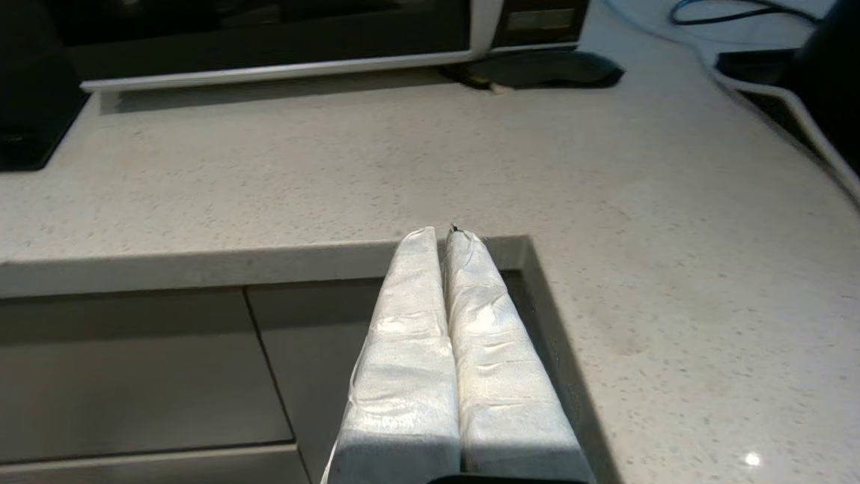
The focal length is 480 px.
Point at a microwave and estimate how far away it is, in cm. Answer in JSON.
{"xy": [141, 43], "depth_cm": 40.7}
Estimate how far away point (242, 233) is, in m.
0.338
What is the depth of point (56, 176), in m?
0.391
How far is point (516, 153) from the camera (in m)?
0.390
